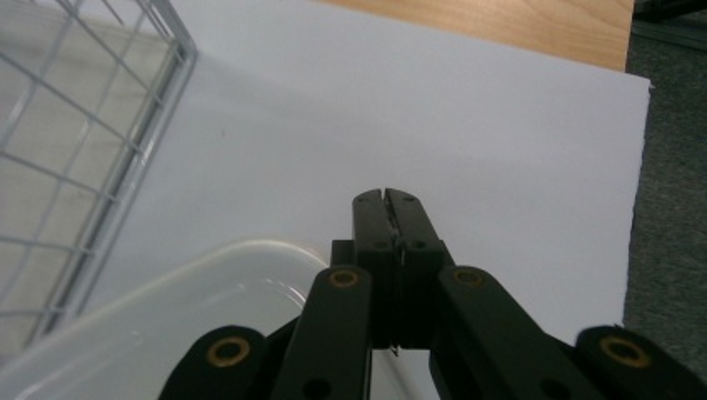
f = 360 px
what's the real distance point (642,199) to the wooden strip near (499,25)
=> 38.5 in
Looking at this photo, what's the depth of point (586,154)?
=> 6.9 in
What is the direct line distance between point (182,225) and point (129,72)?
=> 2.9 in
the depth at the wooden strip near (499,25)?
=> 8.2 in
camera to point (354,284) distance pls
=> 2.7 in
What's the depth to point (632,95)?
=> 7.2 in
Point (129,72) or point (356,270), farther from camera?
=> point (129,72)
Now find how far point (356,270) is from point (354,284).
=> 0.2 in
